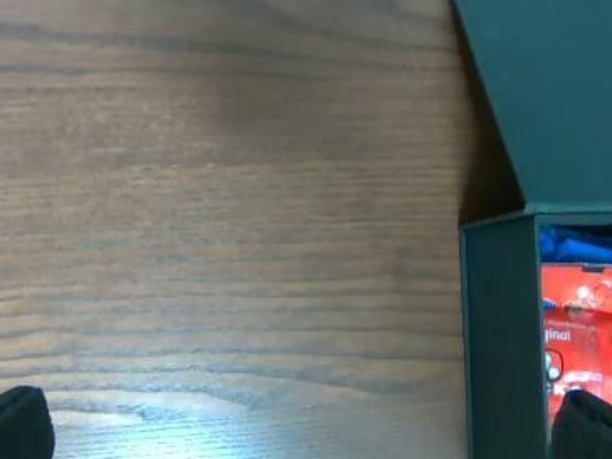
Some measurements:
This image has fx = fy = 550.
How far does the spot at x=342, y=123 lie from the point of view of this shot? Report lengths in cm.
About 33.4 cm
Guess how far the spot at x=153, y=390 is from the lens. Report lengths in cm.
About 30.8 cm
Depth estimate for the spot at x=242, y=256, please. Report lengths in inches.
About 12.6 in
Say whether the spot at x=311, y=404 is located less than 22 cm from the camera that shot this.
No
